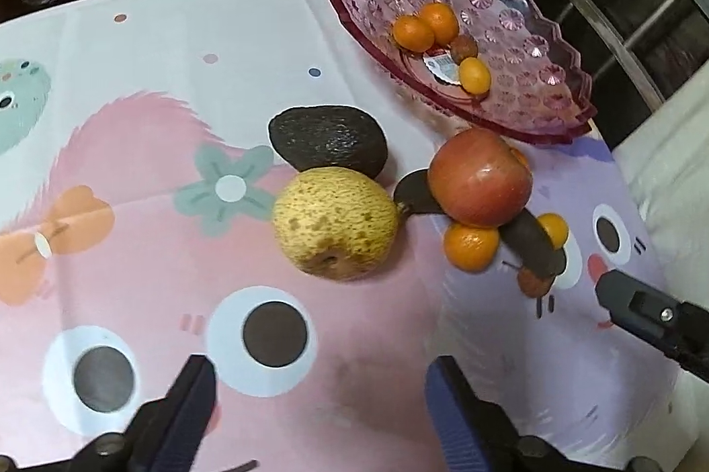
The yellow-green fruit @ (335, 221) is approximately 7.0 cm in width.
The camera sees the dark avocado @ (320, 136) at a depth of 25.2 cm.
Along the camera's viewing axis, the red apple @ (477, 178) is 22.6 cm out.
